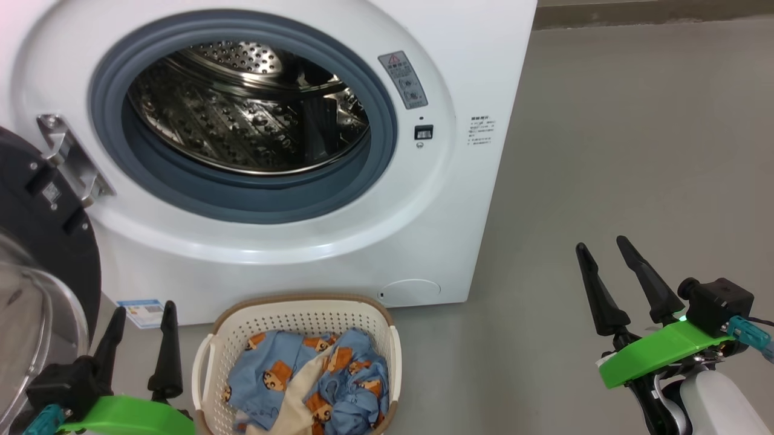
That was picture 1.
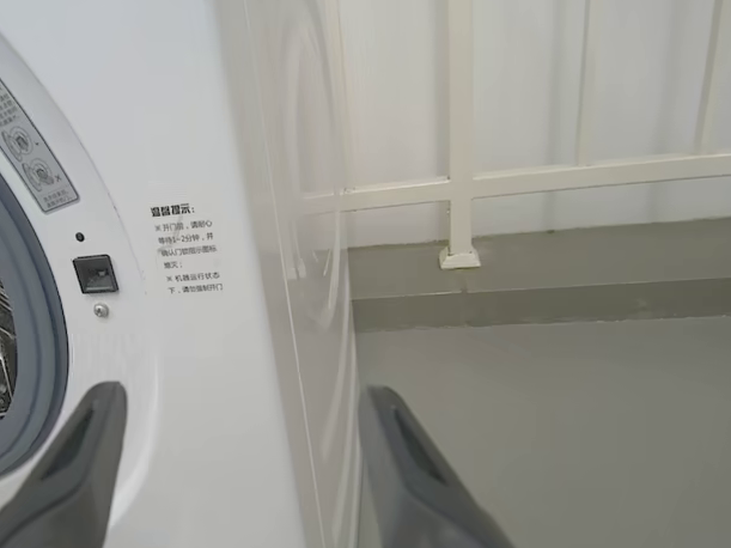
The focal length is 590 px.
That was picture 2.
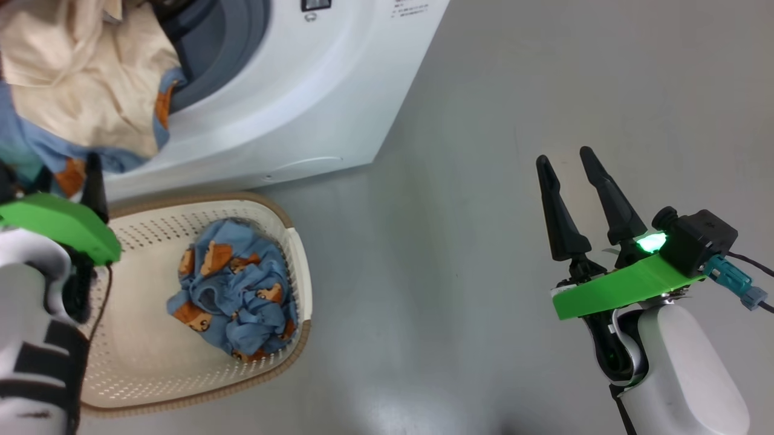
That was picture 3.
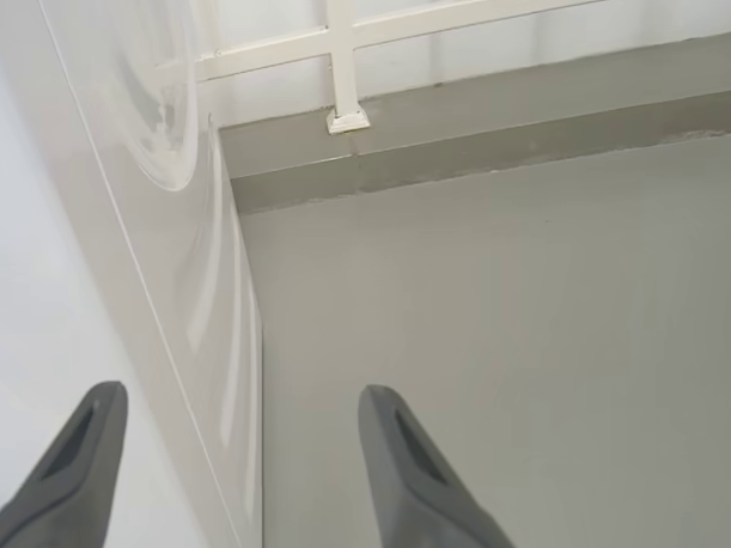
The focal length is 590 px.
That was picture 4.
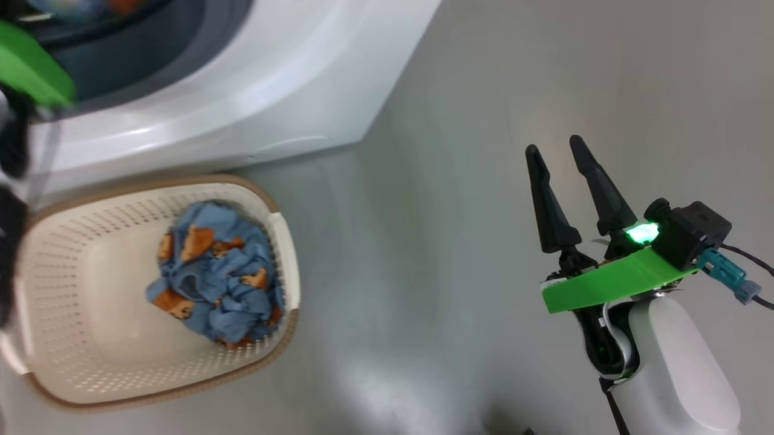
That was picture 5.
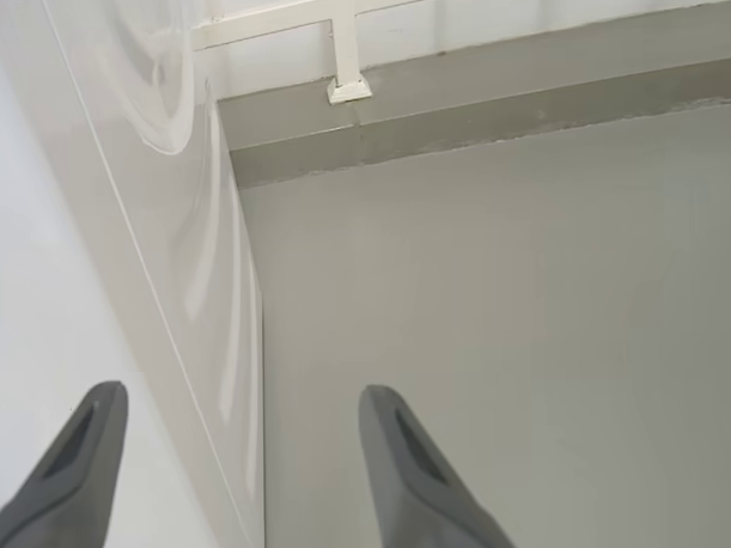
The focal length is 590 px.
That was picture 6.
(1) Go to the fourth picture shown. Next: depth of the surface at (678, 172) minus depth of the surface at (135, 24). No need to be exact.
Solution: Subtracting the depth of the surface at (135, 24) from that of the surface at (678, 172) gives 69 cm.
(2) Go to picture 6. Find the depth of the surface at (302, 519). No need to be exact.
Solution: As far as I can tell, the surface at (302, 519) is 50 cm from the camera.
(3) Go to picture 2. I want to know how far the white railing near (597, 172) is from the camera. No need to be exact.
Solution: The white railing near (597, 172) lies at roughly 107 cm from the camera.
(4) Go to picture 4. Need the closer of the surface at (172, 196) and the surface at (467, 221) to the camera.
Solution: Out of the surface at (172, 196) and the surface at (467, 221), closest to the camera is the surface at (172, 196).
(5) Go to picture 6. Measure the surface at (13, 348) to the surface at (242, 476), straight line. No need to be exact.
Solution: The 3D distance between the surface at (13, 348) and the surface at (242, 476) comes to 23 cm.
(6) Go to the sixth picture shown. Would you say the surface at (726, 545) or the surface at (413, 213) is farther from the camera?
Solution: Comparing the surface at (413, 213) and the surface at (726, 545), the more distant object is the surface at (413, 213).
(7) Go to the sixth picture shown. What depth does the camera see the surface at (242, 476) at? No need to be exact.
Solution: From the lens, the surface at (242, 476) is about 40 cm away.
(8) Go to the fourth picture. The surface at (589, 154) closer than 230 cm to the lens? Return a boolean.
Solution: true
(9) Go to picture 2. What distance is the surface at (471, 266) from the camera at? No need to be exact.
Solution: Along the camera's viewing axis, the surface at (471, 266) is 115 cm out.
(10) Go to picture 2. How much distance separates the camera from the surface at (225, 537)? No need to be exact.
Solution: Along the camera's viewing axis, the surface at (225, 537) is 35 cm out.
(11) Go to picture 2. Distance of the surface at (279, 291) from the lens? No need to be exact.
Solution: The scene depth at the surface at (279, 291) is 30 cm.
